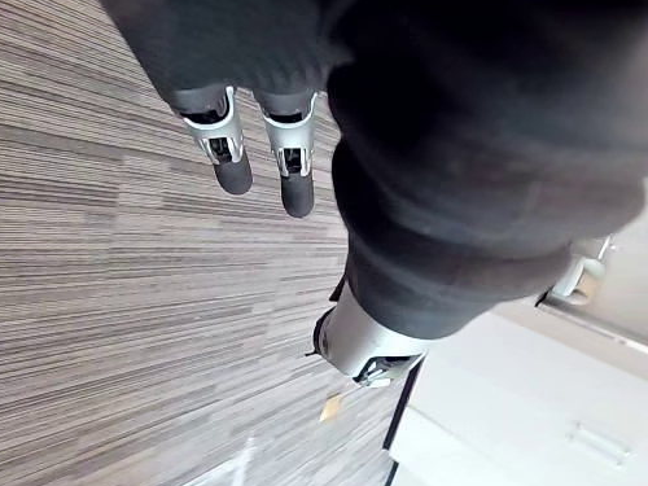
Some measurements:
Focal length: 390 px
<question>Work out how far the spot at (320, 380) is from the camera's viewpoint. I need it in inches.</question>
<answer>62.5 inches</answer>
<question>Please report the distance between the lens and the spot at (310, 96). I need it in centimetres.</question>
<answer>13.8 centimetres</answer>
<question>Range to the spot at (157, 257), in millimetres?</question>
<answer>821 millimetres</answer>
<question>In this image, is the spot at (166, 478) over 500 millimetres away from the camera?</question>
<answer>Yes</answer>
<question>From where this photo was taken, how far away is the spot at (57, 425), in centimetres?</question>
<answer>79.6 centimetres</answer>
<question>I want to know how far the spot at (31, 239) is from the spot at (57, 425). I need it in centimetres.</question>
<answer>39.8 centimetres</answer>
